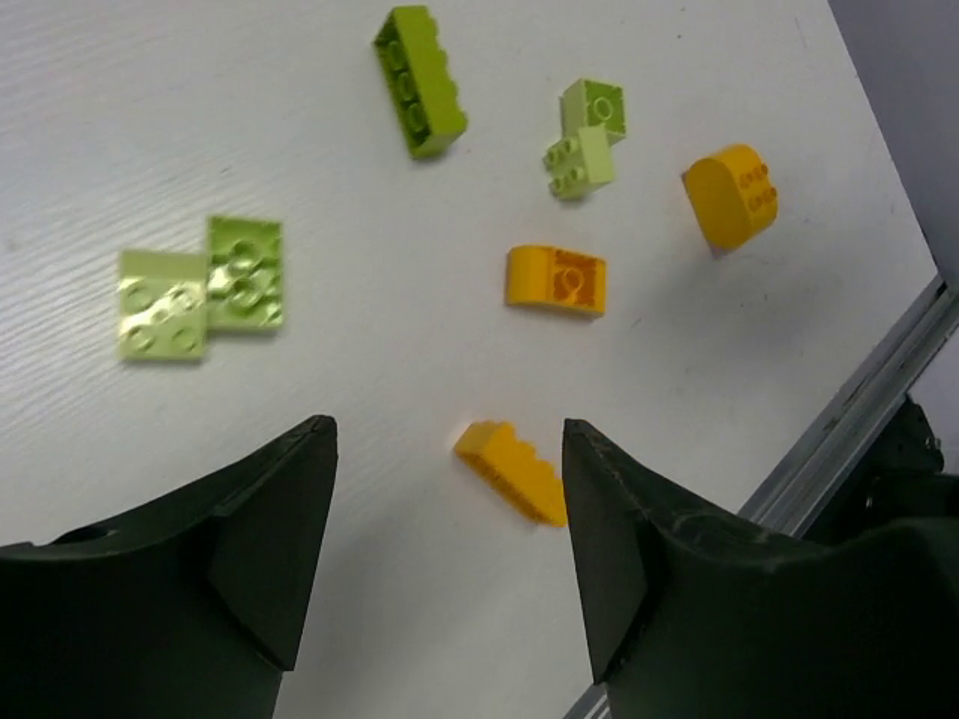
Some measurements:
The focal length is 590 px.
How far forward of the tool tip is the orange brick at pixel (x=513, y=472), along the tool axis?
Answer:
63 millimetres
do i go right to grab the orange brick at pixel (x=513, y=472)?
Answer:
yep
